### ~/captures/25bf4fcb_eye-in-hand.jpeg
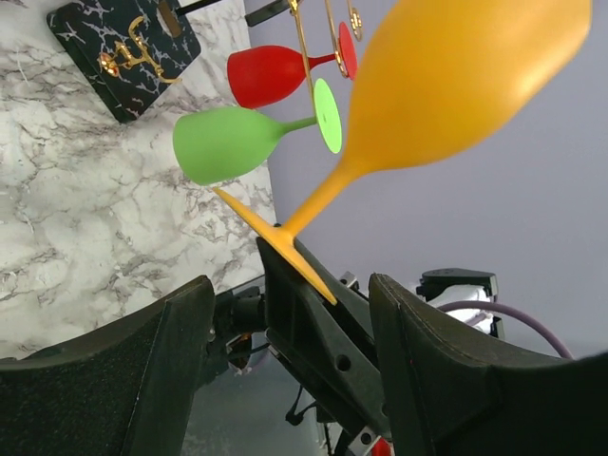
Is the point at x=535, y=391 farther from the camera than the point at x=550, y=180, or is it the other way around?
The point at x=550, y=180.
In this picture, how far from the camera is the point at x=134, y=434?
8.0 cm.
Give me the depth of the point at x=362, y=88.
16.5 cm.
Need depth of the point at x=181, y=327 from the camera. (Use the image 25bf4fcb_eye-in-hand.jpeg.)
11.0 cm.
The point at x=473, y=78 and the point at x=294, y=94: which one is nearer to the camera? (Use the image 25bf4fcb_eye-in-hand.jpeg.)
The point at x=473, y=78.
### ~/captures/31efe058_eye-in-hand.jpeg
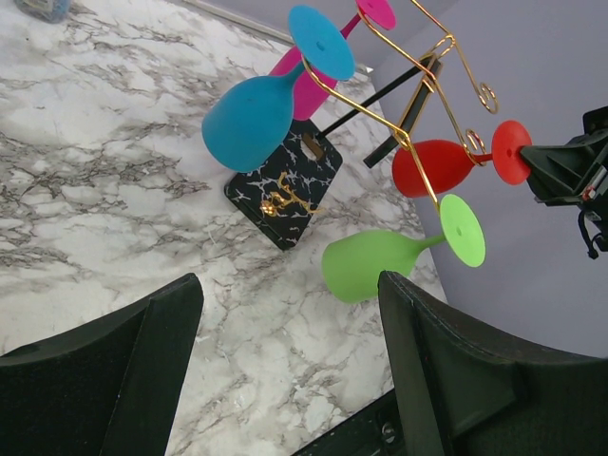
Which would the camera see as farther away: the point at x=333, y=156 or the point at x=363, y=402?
The point at x=333, y=156.
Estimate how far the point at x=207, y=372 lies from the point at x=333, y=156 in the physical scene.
45.1 cm.
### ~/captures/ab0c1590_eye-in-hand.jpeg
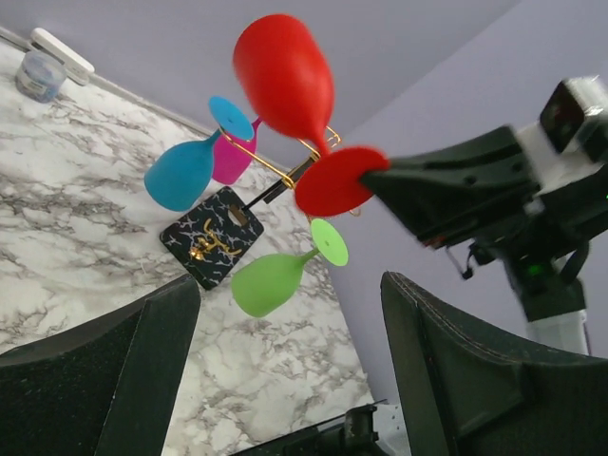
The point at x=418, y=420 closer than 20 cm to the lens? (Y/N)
Y.
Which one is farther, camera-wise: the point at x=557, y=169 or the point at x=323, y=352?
The point at x=323, y=352.
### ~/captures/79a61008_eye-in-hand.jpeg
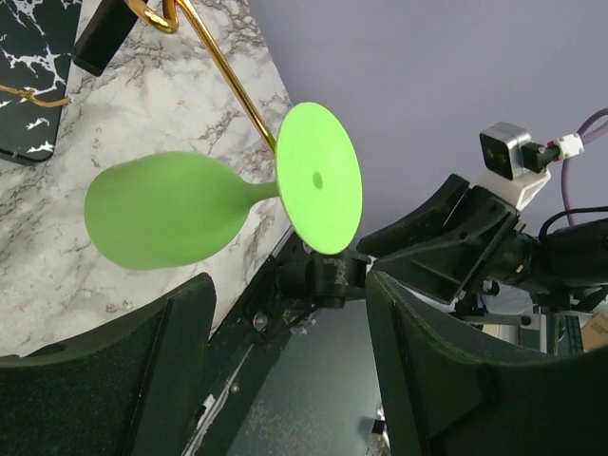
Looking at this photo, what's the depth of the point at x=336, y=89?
67.9 cm.
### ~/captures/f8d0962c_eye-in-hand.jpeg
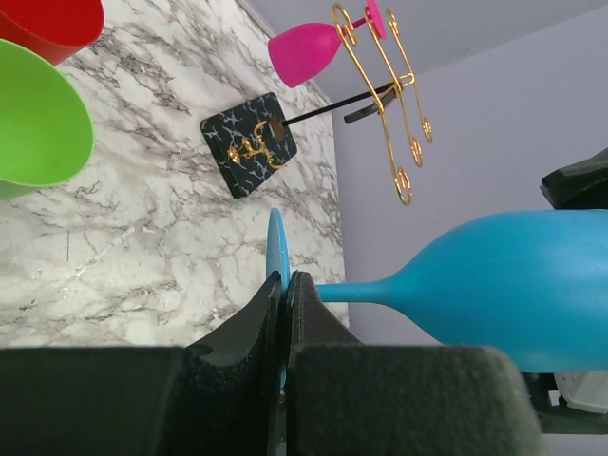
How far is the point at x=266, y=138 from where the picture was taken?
71.7 cm.
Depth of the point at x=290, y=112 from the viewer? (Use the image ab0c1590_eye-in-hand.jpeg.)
29.6 cm.
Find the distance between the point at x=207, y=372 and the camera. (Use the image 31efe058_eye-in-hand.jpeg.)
44.5 cm.
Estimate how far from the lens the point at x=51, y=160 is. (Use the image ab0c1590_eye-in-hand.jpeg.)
57.7 cm.
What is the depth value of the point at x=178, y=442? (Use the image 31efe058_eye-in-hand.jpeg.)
40.0 cm.
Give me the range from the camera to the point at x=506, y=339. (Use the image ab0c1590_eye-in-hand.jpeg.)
8.0 cm.
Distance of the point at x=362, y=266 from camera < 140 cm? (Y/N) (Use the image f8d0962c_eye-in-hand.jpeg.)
Y.
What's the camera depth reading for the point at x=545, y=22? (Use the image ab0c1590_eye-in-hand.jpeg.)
86.6 cm.
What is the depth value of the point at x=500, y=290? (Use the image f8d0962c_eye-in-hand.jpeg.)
15.9 cm.
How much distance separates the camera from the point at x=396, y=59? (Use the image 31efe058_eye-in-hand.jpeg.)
96.3 cm.
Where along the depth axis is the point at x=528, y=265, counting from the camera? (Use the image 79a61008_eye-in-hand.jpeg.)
34.8 cm.
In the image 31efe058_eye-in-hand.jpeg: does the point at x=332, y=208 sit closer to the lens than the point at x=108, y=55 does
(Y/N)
N.
